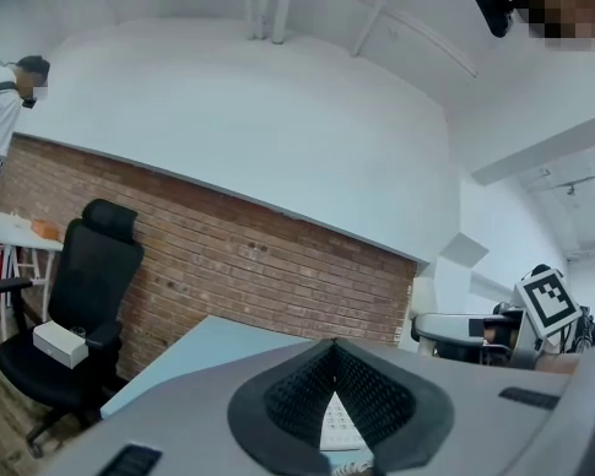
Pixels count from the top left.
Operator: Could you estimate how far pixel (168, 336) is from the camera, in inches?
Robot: 36.2in.
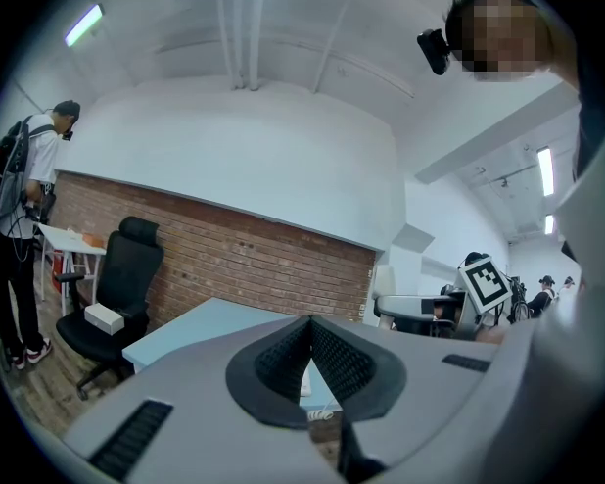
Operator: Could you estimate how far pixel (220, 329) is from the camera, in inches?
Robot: 23.1in.
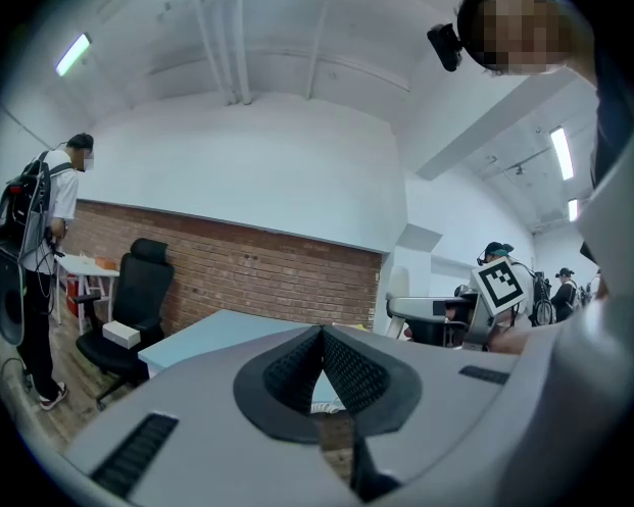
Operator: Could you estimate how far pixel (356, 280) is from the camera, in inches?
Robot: 50.7in.
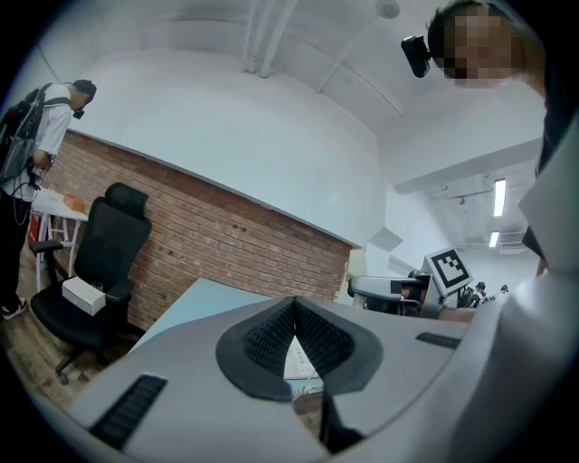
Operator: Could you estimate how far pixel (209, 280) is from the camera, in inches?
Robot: 34.4in.
